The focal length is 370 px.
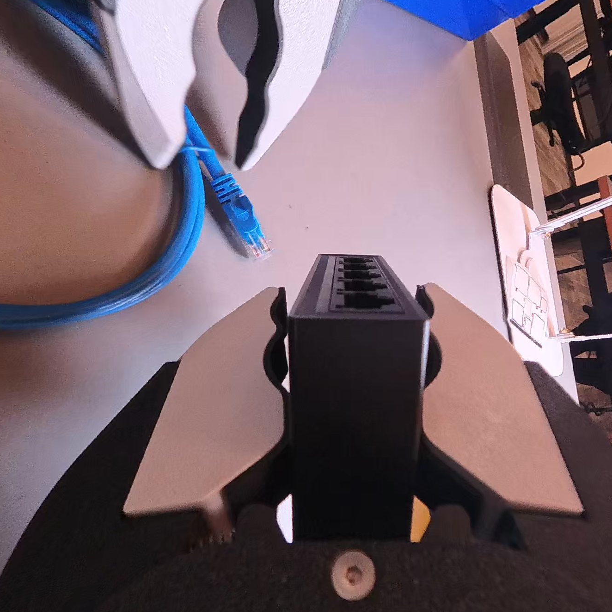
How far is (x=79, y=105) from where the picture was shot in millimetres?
154

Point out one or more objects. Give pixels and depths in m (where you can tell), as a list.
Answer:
- black switch [354,389]: 0.062 m
- plug [246,226]: 0.172 m
- clear stand [604,204]

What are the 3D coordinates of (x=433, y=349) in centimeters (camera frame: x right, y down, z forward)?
(3.4, 1.2, 9.3)

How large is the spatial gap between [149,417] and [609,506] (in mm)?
87

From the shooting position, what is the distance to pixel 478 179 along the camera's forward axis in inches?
15.27

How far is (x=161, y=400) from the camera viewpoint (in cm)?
8.6

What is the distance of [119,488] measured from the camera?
0.224ft

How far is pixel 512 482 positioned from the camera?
0.196ft

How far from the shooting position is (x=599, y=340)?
148.2cm

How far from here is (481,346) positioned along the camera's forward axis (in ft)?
0.300

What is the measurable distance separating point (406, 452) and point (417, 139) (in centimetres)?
31.6

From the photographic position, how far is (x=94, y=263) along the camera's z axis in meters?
0.146

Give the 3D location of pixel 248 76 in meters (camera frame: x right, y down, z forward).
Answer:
(-0.021, -0.092, 0.157)

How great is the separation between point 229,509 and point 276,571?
19mm
